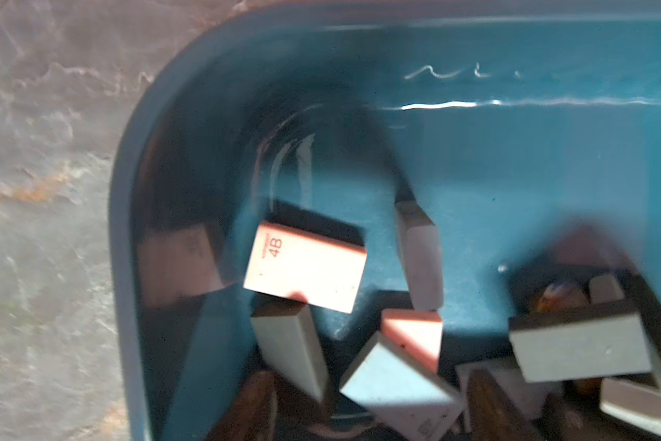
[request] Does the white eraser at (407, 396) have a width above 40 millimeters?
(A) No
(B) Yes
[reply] (A) No
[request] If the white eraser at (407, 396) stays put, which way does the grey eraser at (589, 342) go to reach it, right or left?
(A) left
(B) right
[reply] (A) left
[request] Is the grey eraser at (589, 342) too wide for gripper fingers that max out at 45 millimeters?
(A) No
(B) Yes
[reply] (A) No
